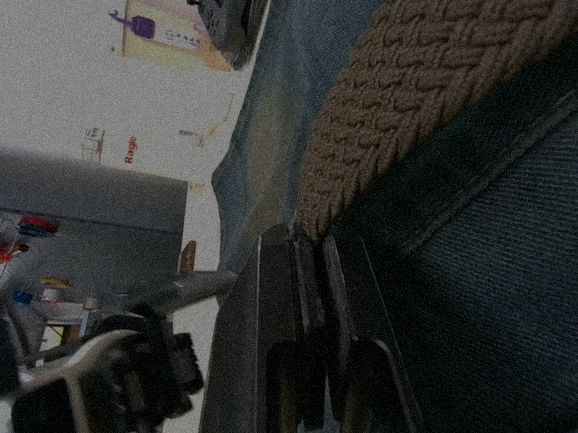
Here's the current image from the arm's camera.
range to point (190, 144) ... 63.0 cm
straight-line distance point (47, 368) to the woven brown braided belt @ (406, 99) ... 18.9 cm
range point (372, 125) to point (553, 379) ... 5.9 cm
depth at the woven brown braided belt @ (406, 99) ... 6.6 cm
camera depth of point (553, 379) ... 6.5 cm
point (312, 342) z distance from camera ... 6.0 cm
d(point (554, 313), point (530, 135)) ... 3.5 cm
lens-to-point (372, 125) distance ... 7.2 cm
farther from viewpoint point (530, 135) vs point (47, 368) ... point (47, 368)
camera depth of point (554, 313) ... 6.6 cm
